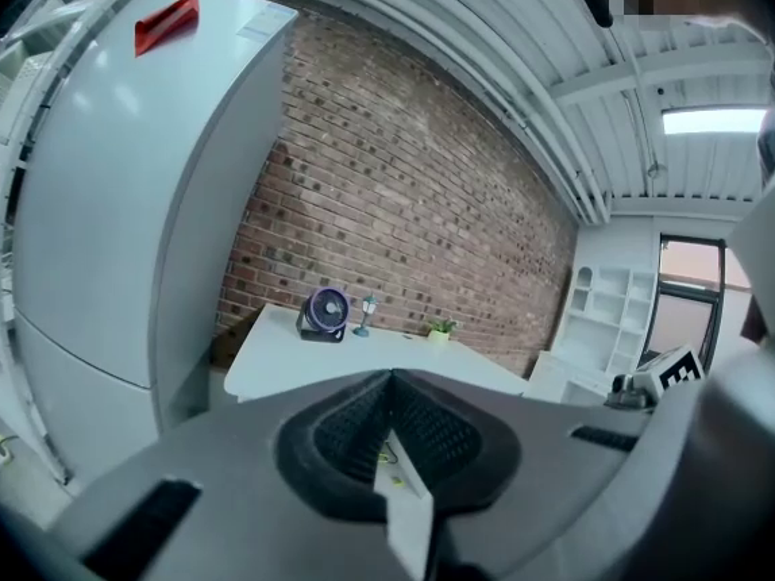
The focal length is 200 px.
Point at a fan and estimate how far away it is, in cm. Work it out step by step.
Position in the image: (326, 312)
Endpoints: (301, 308), (347, 321)
Apparent size = √((347 − 301)² + (321 − 308)²) = 48 px
True size ≈ 15.9 cm
Distance = focal length × true size / apparent size = 200 × 15.9 / 48 = 66.2 cm
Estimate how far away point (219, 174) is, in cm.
36.7
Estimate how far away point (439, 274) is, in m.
1.222
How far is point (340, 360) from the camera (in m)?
0.602
